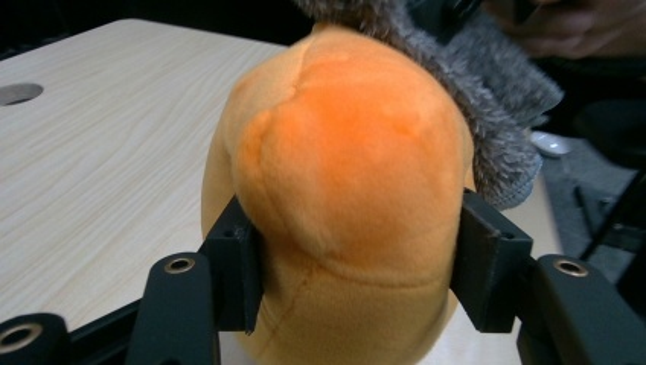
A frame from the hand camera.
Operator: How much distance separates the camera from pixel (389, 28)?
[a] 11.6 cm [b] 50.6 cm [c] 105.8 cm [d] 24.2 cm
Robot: [a]
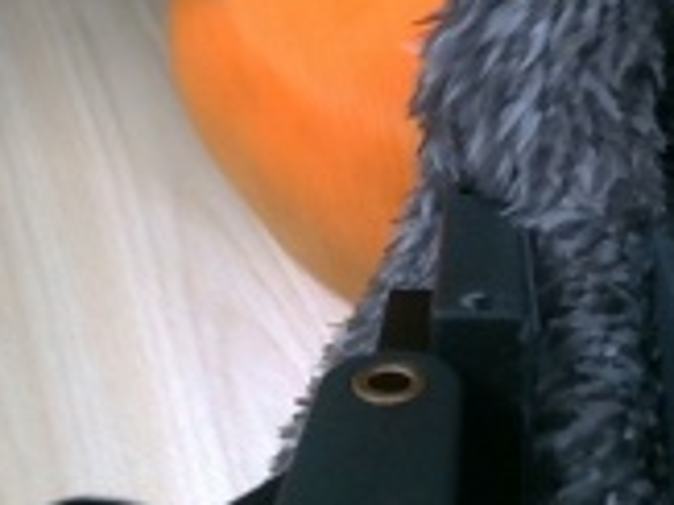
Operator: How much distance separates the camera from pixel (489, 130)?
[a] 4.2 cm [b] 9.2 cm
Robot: [b]
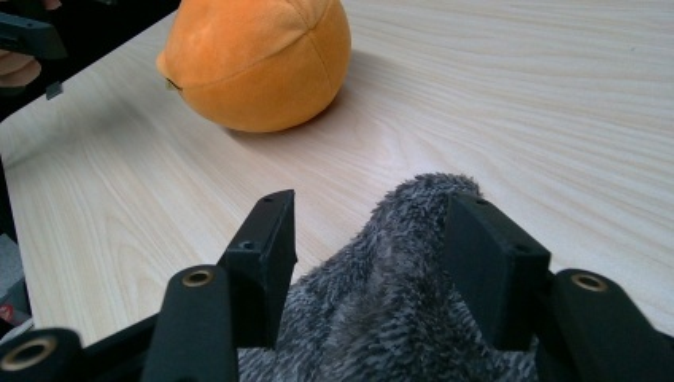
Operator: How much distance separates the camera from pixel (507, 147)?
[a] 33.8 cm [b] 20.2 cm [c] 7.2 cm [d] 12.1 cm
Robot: [b]
